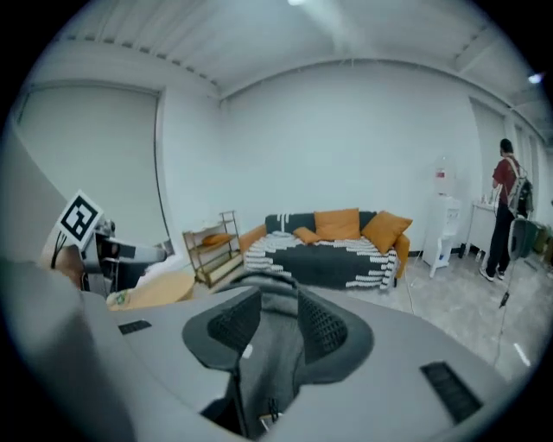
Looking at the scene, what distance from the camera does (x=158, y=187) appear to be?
5.348ft

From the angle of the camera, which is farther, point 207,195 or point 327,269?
point 207,195

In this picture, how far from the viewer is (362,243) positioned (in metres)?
1.522

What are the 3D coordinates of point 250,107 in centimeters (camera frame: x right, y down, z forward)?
(-54.0, -230.5, 212.5)

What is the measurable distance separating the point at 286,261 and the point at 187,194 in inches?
72.50

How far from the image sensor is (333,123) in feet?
5.685

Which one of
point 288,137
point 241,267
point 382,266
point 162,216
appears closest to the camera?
point 382,266

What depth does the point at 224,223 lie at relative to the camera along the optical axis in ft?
7.138

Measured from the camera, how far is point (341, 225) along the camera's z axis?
177.3 centimetres

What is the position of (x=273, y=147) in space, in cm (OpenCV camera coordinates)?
(-6.4, -135.0, 218.5)

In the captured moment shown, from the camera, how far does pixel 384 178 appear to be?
1649 millimetres

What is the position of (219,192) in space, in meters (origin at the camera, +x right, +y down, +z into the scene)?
(-1.159, -0.588, 2.514)

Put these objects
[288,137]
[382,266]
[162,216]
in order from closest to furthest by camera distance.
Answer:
[382,266] < [162,216] < [288,137]

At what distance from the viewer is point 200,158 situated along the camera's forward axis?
2033 millimetres

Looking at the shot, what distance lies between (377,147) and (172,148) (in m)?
3.145

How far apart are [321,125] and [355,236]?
1830 millimetres

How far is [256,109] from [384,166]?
8.235ft

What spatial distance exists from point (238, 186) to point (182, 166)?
3.750 ft

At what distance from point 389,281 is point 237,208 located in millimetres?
2840

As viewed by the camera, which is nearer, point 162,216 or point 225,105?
point 162,216

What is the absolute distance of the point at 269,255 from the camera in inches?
65.64

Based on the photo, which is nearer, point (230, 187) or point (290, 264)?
point (290, 264)

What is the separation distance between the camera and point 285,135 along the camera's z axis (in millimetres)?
2060
